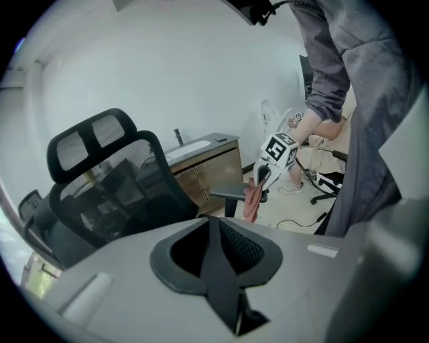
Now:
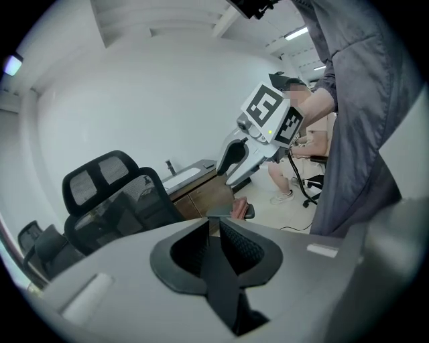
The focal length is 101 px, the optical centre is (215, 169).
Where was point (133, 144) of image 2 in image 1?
[139, 109]
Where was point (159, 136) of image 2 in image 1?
[169, 101]
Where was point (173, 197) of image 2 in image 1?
[177, 168]
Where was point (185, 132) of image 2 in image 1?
[198, 100]
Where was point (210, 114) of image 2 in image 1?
[229, 83]
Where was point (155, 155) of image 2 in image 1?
[164, 122]
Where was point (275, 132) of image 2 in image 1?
moved
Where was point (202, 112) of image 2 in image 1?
[220, 80]
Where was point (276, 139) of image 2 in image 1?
moved
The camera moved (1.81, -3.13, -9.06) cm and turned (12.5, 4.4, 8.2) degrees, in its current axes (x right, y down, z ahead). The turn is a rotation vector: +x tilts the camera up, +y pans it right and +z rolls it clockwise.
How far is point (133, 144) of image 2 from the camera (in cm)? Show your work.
Match in image 1: (139, 109)
Lens distortion: too large to triangulate
Depth by eye ≈ 88.9 cm
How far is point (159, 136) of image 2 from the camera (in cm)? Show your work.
Match in image 1: (169, 101)
Lens distortion: too large to triangulate
Depth by eye ≈ 100.8 cm
